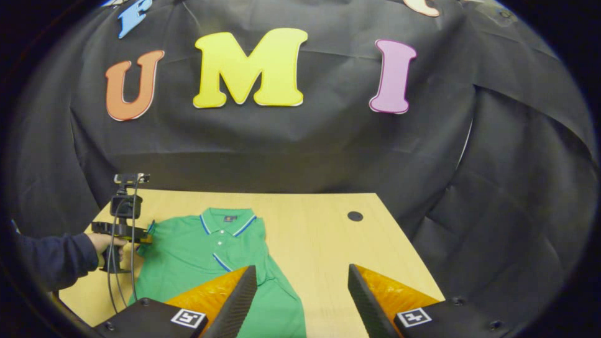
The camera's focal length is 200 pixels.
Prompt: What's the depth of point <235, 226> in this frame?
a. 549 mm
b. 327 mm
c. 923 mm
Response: a

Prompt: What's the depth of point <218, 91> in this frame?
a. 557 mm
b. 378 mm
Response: a

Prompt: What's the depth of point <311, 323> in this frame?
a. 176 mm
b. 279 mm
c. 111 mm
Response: b

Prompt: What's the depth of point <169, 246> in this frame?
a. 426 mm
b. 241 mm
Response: a

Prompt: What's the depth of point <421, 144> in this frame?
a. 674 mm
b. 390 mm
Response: a

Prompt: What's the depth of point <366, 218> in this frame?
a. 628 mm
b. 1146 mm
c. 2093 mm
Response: a

